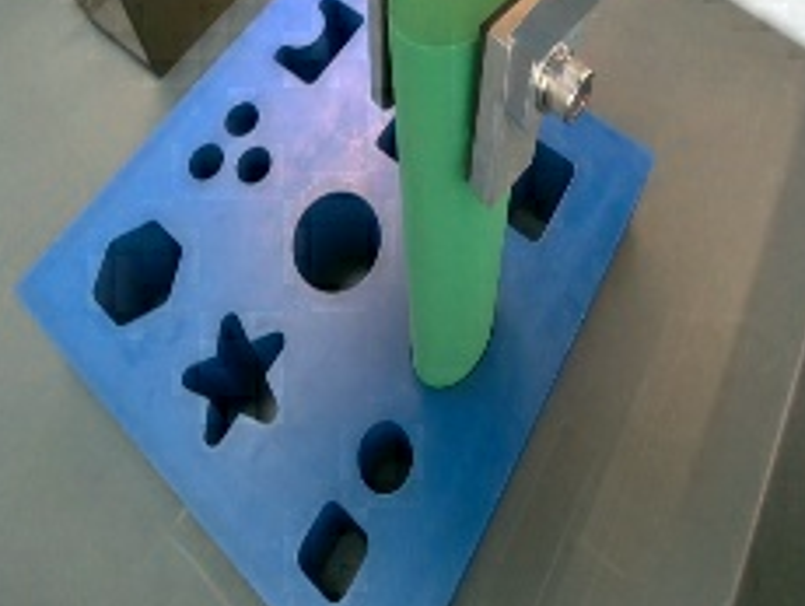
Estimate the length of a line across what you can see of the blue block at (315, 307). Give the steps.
Actual span ≈ 22.7 cm
Opposite edges: (112, 183), (528, 436)
Span in pixels = √((528 − 112)² + (436 − 183)²) = 487 px
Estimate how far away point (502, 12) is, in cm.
12.4
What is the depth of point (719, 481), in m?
0.258
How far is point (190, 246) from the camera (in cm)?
26.6
